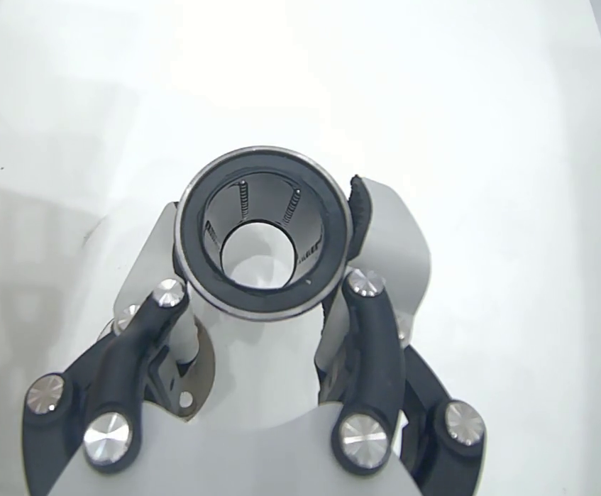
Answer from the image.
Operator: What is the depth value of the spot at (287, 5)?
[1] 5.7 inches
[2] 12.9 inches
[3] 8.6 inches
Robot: 3
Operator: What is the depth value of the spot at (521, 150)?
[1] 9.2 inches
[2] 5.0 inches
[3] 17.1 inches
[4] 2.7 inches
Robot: 1
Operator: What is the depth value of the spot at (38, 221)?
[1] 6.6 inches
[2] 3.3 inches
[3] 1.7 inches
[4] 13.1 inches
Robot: 1
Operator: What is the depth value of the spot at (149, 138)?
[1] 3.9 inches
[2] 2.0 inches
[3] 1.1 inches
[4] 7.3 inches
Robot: 4
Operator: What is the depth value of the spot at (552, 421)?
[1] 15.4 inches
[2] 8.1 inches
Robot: 2
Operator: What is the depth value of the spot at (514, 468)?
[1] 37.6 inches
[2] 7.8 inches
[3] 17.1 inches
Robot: 2
